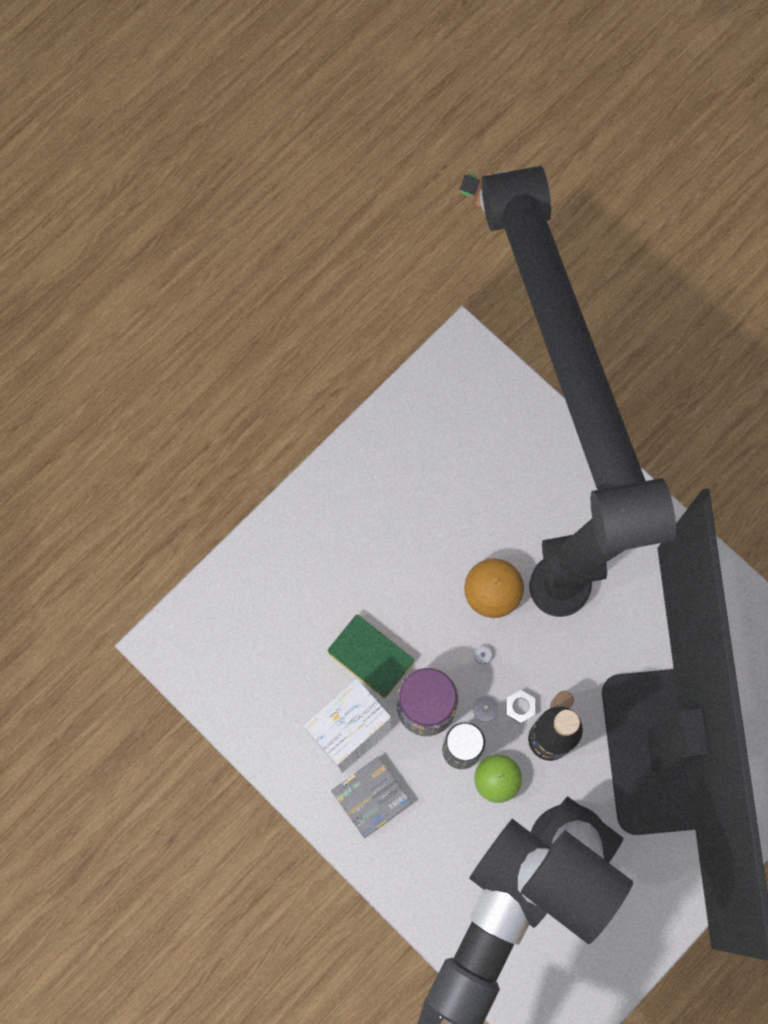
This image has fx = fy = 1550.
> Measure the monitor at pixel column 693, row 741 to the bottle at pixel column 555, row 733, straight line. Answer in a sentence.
They're about 18 cm apart.
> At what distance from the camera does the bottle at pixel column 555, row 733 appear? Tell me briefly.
Roughly 195 cm from the viewpoint.
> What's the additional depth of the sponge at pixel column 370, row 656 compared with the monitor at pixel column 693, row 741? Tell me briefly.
28 cm more distance.
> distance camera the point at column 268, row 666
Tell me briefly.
Looks like 217 cm.
